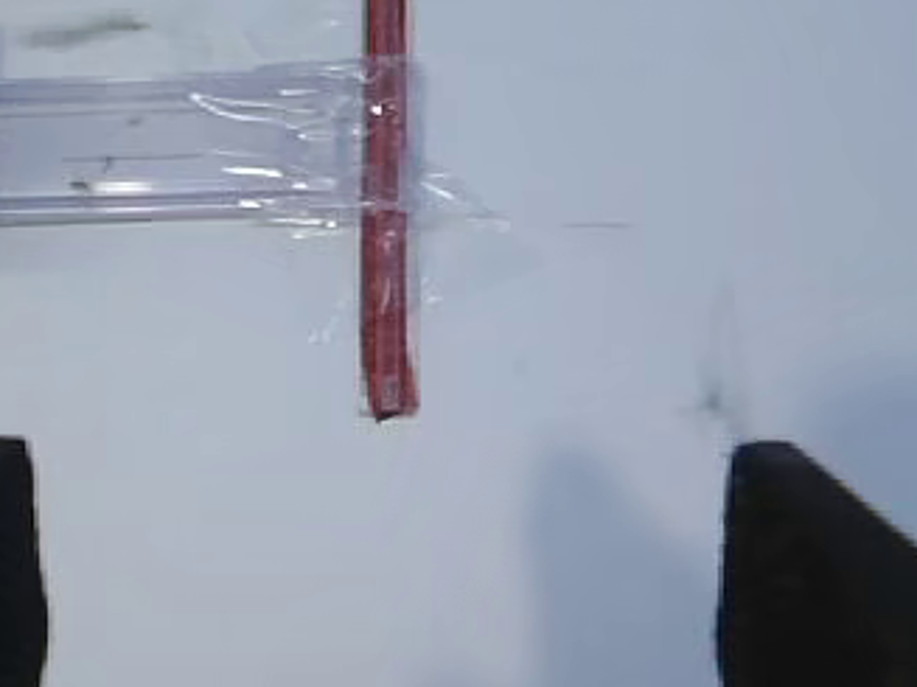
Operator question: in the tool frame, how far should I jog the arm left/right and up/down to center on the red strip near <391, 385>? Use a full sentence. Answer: In the gripper's frame, pointing the fingers straight at the red strip near <391, 385> calls for a shift of 0.003 m to the right and 0.077 m down.
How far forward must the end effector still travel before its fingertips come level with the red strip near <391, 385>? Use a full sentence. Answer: The approach depth from the fingertips to the red strip near <391, 385> is about 0.158 m.
